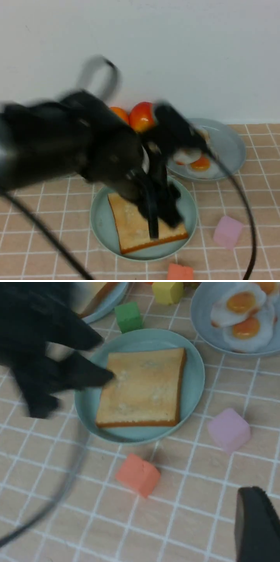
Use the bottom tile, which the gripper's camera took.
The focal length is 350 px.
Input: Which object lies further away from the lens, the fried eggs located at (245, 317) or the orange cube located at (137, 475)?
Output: The fried eggs
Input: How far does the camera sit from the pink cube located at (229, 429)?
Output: 395 mm
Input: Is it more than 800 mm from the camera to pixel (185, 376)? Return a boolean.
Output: False
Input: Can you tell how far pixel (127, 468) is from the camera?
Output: 409 mm
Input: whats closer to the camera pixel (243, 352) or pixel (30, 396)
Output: Pixel (30, 396)
